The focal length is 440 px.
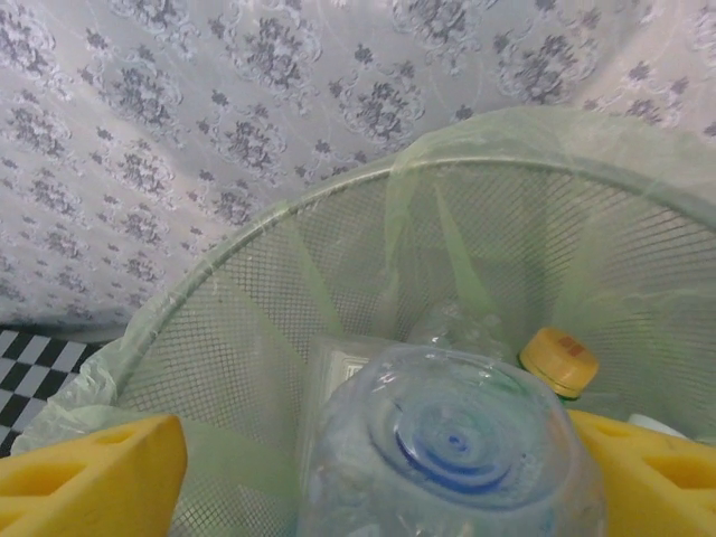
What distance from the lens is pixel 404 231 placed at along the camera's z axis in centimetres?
22.7

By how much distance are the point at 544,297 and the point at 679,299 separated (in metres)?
0.073

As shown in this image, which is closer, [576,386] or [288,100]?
[576,386]

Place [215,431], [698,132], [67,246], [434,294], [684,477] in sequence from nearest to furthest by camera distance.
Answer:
[684,477]
[215,431]
[434,294]
[698,132]
[67,246]

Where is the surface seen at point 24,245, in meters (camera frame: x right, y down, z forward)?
(-0.393, -0.027, 0.507)

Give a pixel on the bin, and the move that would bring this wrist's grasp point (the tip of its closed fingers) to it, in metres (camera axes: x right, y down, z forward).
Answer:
(280, 280), offset (-0.043, -0.029, 0.137)

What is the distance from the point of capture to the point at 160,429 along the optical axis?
0.275 ft

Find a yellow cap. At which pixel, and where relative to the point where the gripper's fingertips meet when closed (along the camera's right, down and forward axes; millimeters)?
(557,360), offset (86, 5, 98)

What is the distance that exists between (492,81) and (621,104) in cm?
9.6

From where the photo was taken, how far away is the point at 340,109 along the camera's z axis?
33.1cm

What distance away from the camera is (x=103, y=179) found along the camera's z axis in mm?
410

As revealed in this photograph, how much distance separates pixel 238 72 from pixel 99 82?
0.363 ft

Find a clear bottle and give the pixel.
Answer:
(448, 448)

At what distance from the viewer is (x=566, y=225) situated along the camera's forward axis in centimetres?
19.0

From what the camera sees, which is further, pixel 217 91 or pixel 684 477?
pixel 217 91

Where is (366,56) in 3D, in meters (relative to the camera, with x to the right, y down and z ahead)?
(0.005, -0.145, 0.296)

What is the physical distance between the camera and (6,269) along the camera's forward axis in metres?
0.554

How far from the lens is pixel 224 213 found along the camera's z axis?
436 millimetres

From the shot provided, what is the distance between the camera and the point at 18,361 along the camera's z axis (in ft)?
1.981

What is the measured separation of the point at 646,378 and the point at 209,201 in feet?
1.235
